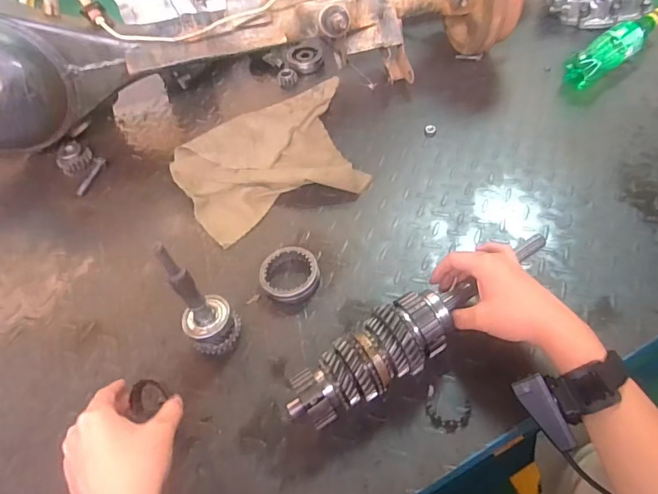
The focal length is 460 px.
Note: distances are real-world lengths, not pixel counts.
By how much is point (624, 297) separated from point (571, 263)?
7.0 centimetres

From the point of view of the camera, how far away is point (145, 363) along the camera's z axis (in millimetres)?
547

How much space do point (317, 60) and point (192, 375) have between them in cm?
61.3

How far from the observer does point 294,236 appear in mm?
629

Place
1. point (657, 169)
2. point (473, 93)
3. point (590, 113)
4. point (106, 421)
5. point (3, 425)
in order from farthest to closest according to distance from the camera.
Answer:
point (473, 93)
point (590, 113)
point (657, 169)
point (3, 425)
point (106, 421)

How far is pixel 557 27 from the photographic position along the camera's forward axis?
0.878m

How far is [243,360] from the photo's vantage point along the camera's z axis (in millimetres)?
541

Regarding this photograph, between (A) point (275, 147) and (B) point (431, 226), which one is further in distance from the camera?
(A) point (275, 147)

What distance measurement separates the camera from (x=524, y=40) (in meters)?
0.869

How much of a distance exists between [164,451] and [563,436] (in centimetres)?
34.3

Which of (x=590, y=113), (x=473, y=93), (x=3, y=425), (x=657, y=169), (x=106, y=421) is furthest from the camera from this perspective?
(x=473, y=93)

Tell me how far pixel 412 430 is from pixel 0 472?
0.405m

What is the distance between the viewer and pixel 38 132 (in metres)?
0.703

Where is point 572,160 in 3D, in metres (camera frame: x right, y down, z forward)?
(0.373, -0.132, 0.660)

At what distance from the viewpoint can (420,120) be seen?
2.447ft

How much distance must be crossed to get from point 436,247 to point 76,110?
584mm

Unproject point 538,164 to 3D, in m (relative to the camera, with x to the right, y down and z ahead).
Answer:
(0.321, -0.126, 0.666)

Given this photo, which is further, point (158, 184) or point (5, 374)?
point (158, 184)

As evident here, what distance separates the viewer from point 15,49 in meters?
0.642

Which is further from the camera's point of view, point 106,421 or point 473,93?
point 473,93

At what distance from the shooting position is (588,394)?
1.250 feet

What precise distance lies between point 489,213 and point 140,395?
0.469 metres

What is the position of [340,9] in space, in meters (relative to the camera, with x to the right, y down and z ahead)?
(0.017, -0.342, 0.638)
